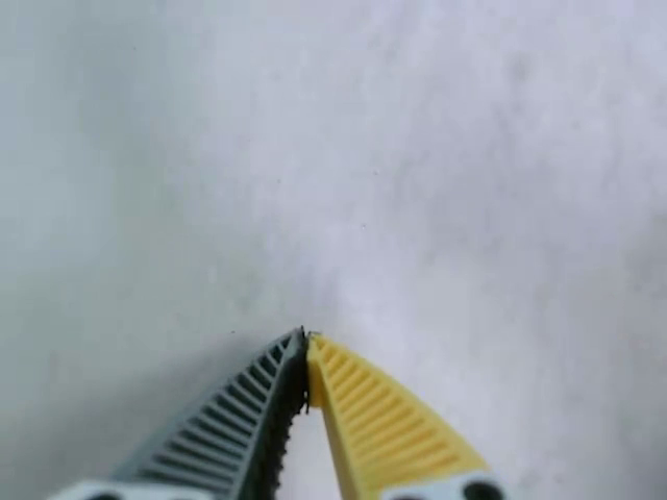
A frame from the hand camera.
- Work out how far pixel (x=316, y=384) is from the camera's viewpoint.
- Around 11.2 cm.
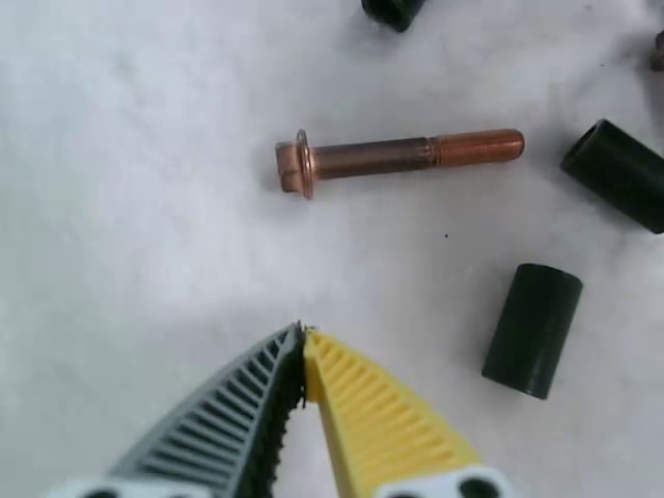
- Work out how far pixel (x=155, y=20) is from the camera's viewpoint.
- Around 16.1 cm.
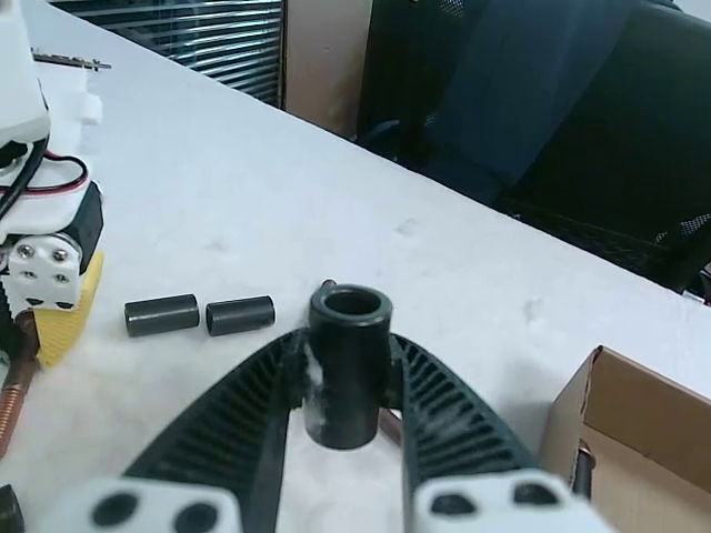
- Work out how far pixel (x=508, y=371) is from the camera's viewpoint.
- Around 29.2 cm.
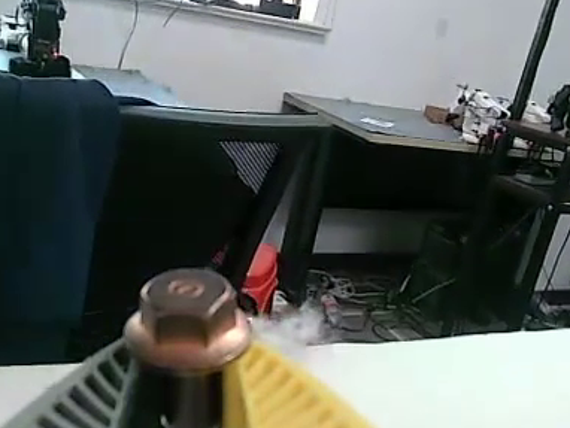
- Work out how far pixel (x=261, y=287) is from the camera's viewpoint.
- Around 149.1 cm.
